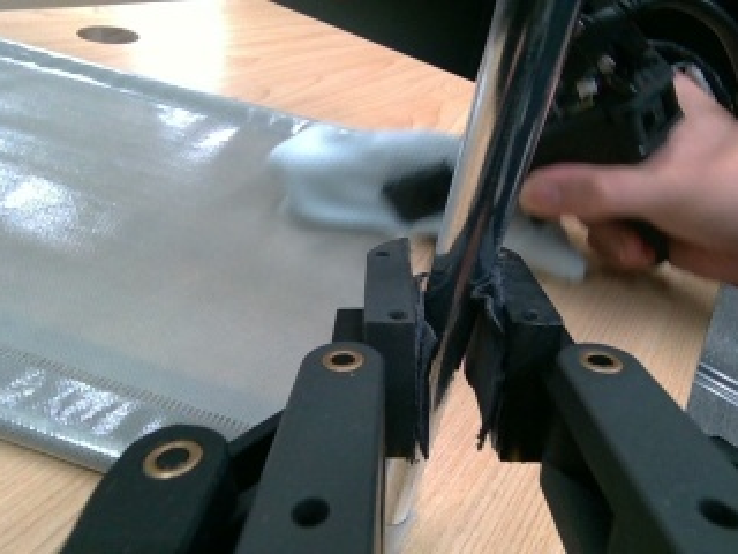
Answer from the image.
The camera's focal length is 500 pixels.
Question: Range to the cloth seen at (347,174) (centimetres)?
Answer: around 25.0 centimetres

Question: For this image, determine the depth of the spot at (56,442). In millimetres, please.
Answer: around 156 millimetres

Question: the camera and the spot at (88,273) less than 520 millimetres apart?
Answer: yes

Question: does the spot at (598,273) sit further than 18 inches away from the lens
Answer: no

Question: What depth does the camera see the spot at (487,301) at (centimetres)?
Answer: around 8.8 centimetres

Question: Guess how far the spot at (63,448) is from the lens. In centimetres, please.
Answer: around 15.5 centimetres

